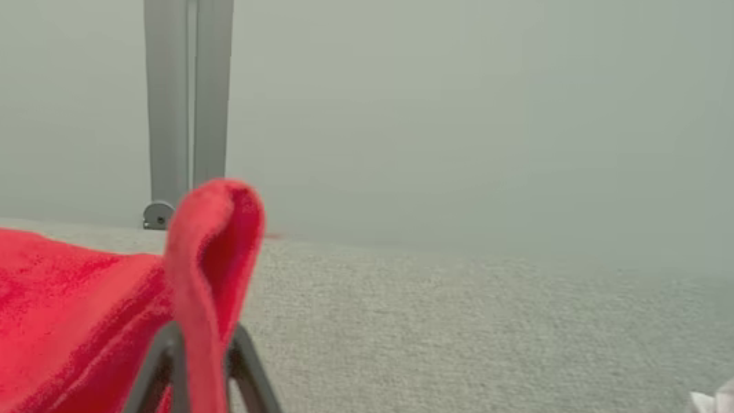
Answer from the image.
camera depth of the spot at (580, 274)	0.396 m
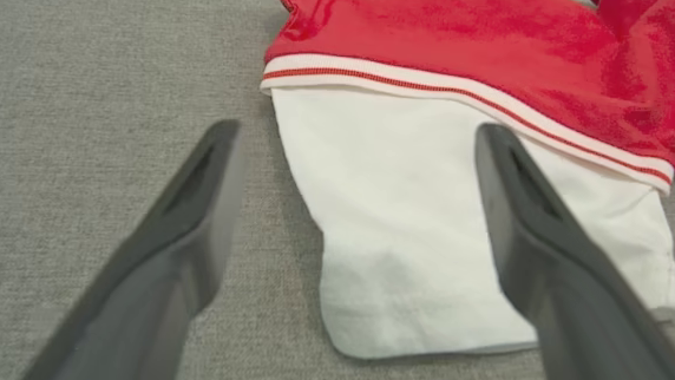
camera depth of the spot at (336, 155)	0.198 m
